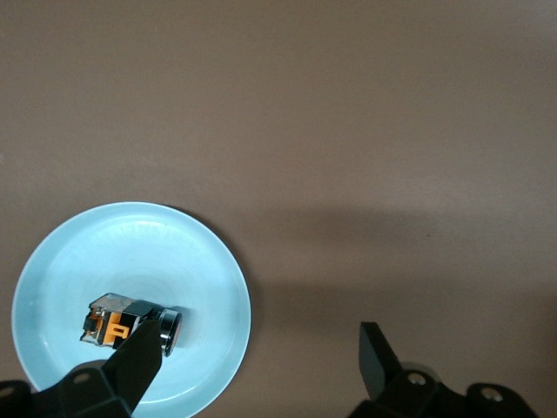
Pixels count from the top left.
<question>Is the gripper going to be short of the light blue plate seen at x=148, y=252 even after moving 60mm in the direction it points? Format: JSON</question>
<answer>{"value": true}</answer>
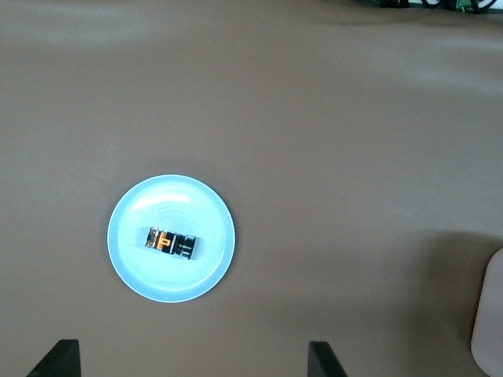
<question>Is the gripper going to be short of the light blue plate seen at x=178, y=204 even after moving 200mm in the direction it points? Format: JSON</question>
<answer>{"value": true}</answer>
